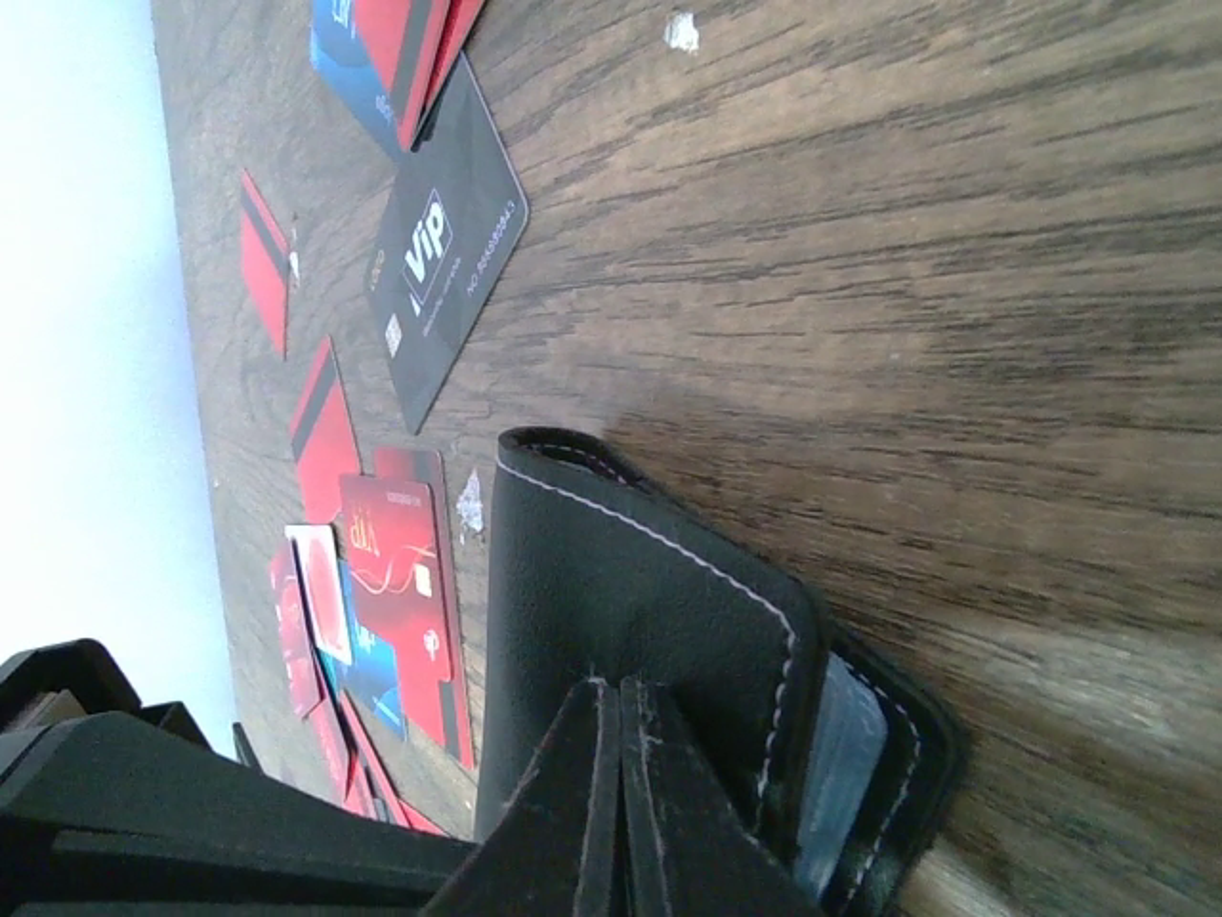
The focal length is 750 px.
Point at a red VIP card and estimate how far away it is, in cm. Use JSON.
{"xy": [312, 539], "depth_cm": 31.0}
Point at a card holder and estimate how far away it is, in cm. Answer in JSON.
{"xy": [613, 587], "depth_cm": 9.9}
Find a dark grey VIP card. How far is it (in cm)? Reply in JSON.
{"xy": [455, 211], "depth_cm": 16.3}
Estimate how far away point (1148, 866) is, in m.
0.066
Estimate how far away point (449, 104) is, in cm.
16.0
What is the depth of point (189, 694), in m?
0.647
